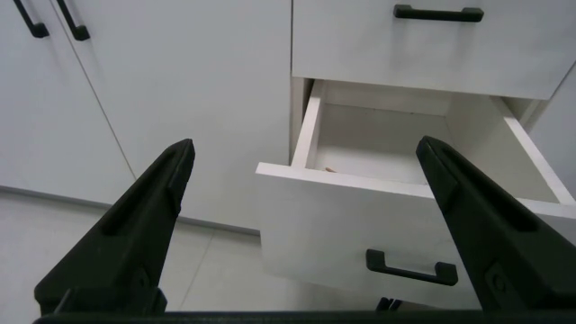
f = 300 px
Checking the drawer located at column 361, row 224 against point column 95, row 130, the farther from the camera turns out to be point column 95, row 130.
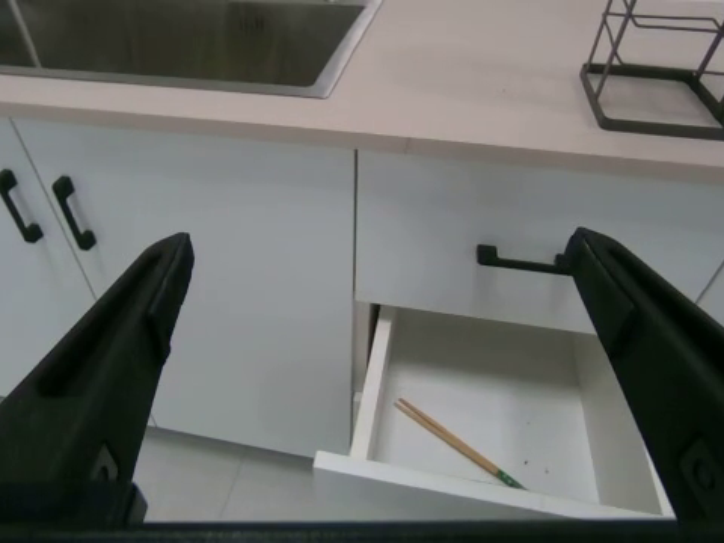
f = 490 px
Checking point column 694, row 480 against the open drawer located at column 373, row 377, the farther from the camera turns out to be the open drawer located at column 373, row 377.
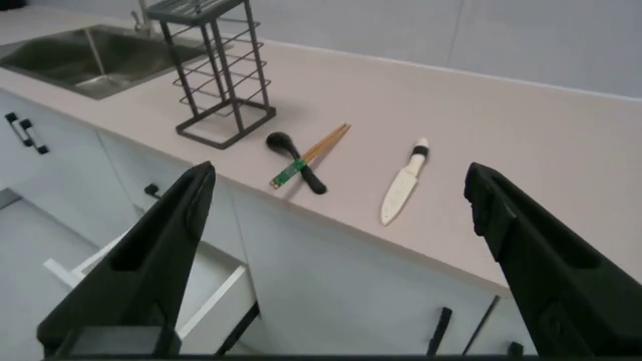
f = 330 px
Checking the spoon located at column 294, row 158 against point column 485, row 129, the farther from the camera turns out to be point column 485, row 129.
